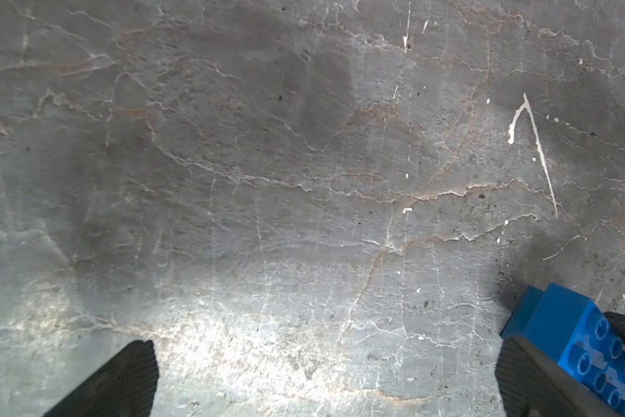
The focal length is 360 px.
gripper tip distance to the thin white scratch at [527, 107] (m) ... 0.155
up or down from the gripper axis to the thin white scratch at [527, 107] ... up
